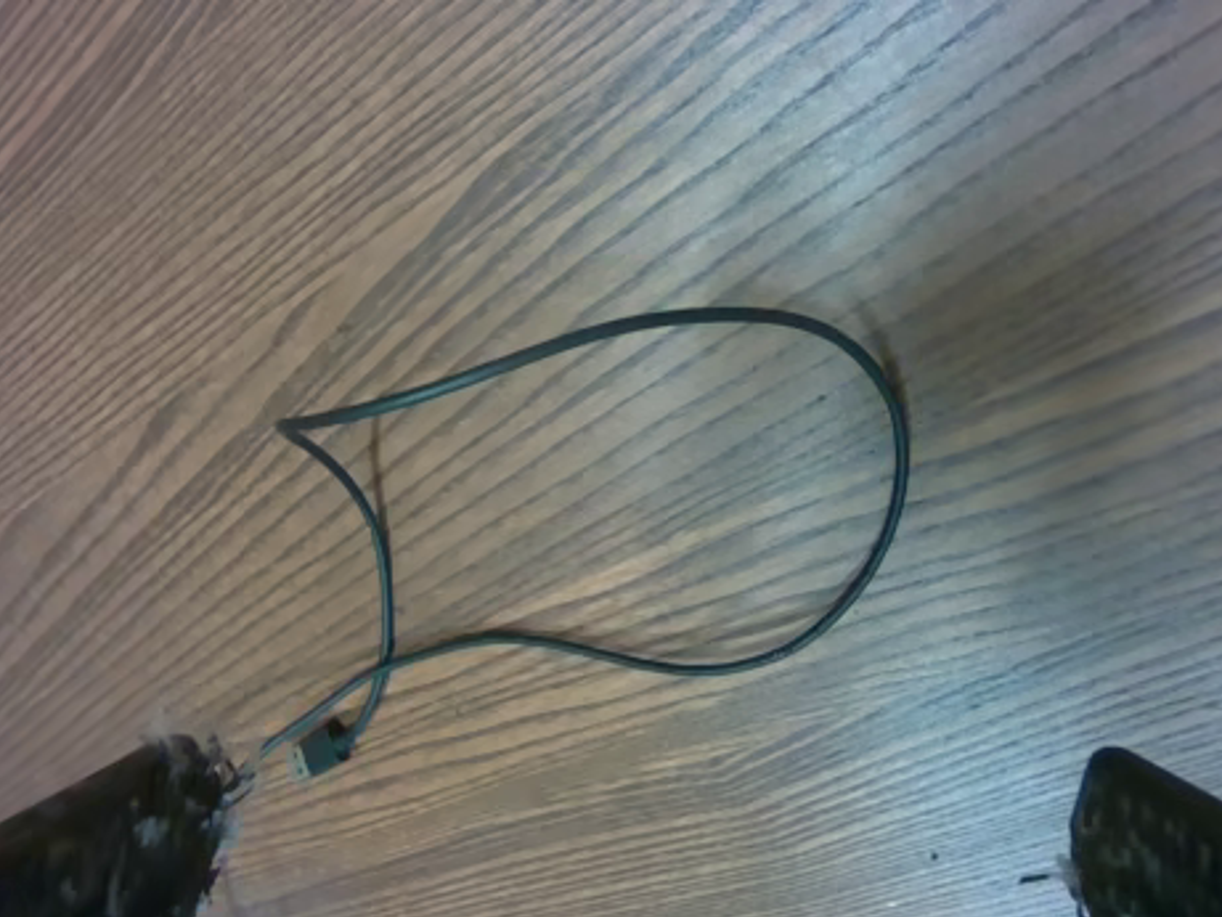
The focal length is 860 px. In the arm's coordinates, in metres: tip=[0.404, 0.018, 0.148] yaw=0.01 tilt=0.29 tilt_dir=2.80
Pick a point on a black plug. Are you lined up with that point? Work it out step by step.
Black plug: at (324, 751)
Spot straight below the gripper: (814, 424)
Gap right in the picture ~ -0.175 m
Gap up in the picture ~ -0.144 m
Picture right, in the arm's axes = (cos(yaw), sin(yaw)) = (cos(0.01), sin(0.01)) = (1.000, 0.010)
Picture up, in the arm's axes = (-sin(yaw), cos(yaw)) = (-0.010, 1.000)
Move = gap right * picture right + gap up * picture up = -0.175 * (1.000, 0.010) + (-0.144) * (-0.010, 1.000) = (-0.174, -0.146) m
New position = tip + move = (0.404, 0.018) + (-0.174, -0.146) = (0.230, -0.128) m
Length of the move = sqrt((-0.174)**2 + (-0.146)**2) = 0.227 m
Lined up (within 0.02 m)? 0.227 >= 0.02, so no
